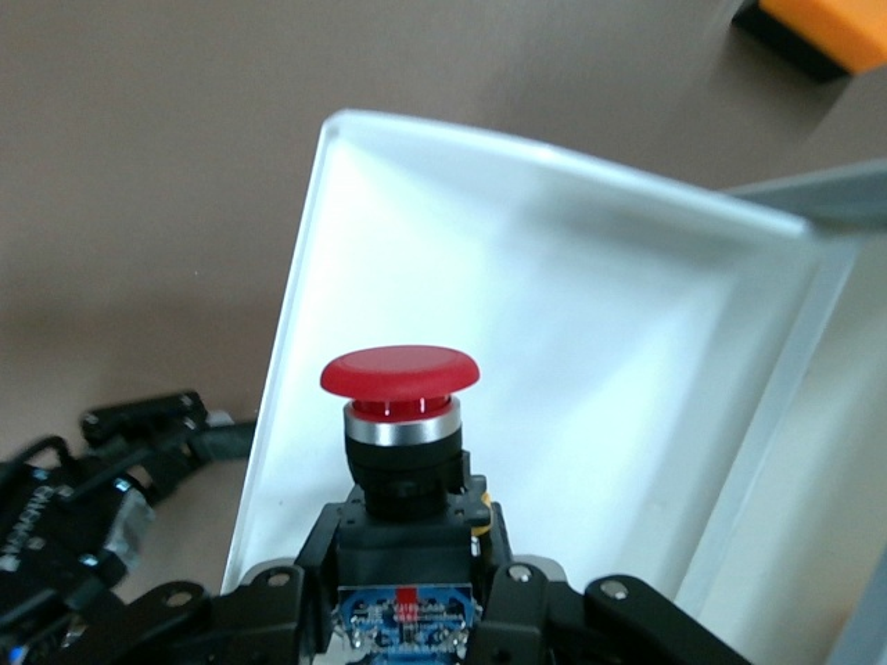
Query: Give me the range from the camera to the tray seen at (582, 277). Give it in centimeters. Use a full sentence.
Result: From the viewpoint of this photo, the tray seen at (582, 277) is 23.3 centimeters away.
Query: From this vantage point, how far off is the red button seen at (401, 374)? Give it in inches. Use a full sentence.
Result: The depth of the red button seen at (401, 374) is 5.1 inches.
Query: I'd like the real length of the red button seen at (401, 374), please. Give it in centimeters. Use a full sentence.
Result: In the real world, the longest dimension of the red button seen at (401, 374) is about 3.7 centimeters.
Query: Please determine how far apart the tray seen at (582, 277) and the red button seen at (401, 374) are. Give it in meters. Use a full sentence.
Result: Between the tray seen at (582, 277) and the red button seen at (401, 374), the distance is 0.130 meters.
